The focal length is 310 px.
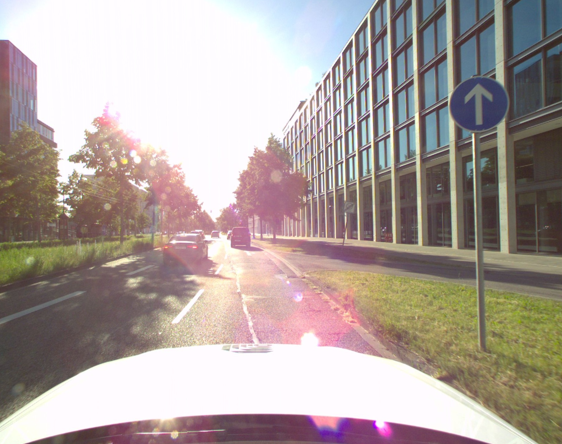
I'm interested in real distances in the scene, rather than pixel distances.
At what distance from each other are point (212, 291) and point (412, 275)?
660 cm

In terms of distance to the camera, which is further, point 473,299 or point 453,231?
point 453,231

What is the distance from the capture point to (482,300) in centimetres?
641

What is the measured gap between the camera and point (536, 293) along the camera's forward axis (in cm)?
705

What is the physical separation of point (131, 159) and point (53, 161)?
15352 mm

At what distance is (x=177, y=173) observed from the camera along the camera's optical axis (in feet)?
98.2

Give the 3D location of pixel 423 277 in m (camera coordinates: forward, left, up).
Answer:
(9.58, -4.06, -1.62)

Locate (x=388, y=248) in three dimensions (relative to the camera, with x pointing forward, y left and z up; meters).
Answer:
(24.63, -7.92, -2.01)

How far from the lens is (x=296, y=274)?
1105 cm

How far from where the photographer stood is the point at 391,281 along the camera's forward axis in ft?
27.9

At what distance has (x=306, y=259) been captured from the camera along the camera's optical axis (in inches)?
643

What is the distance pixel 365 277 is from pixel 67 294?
7.70m

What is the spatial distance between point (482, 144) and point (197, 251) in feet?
63.5

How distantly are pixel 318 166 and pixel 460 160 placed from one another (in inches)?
1205

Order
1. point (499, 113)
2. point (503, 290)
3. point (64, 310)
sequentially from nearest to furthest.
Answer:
point (499, 113) → point (64, 310) → point (503, 290)

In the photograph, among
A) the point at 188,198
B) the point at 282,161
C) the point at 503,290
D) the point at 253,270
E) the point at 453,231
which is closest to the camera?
the point at 503,290

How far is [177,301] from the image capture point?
6.48m

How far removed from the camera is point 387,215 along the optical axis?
3894cm

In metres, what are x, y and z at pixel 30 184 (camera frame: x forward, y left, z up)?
(25.95, 23.27, 3.45)

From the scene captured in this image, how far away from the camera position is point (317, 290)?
25.7ft

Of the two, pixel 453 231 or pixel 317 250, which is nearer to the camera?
pixel 317 250

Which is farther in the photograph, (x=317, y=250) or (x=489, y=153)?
(x=489, y=153)

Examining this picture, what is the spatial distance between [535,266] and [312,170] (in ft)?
145
